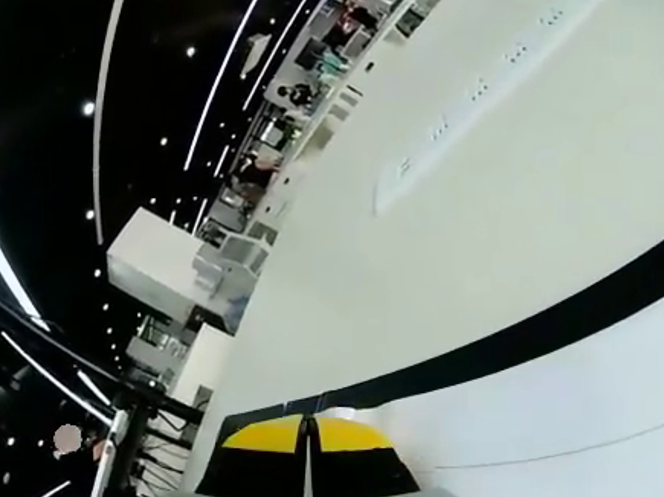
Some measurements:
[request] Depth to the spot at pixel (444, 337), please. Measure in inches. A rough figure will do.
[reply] about 4 in
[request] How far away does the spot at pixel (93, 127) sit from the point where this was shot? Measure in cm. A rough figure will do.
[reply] about 245 cm
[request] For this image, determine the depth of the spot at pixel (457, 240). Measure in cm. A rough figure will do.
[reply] about 12 cm
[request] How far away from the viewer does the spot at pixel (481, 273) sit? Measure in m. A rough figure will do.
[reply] about 0.10 m
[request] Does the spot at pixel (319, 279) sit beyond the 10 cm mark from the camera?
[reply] yes
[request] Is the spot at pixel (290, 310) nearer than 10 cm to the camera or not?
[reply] no
